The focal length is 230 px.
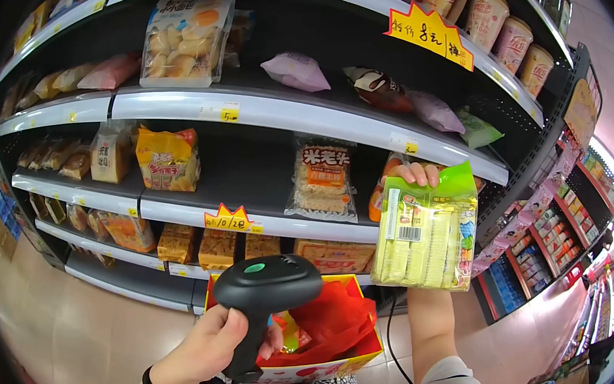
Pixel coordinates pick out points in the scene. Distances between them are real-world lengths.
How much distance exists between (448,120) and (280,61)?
1.100ft

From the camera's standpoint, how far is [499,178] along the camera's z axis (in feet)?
1.387

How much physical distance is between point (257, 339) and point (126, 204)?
18.30 inches

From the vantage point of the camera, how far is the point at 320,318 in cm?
54.5

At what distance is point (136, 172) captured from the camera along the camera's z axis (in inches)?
19.45

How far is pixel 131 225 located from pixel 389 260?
63.6 centimetres

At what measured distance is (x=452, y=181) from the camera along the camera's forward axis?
25.2 cm

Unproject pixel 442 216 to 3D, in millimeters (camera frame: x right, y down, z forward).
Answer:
(158, 27, 228)

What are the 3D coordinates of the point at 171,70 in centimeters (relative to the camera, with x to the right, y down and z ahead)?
(-21.2, -19.0, 26.7)

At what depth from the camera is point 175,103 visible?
283 millimetres

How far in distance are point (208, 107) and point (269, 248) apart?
46.9 cm

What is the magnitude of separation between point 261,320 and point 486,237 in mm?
807

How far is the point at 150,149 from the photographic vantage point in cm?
36.3

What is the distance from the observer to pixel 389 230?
0.265 m

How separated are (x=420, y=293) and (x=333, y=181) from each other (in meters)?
0.297

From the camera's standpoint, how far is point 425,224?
23.6 centimetres

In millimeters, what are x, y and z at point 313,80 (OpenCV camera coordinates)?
(8, -172, 318)

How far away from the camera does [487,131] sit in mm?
381
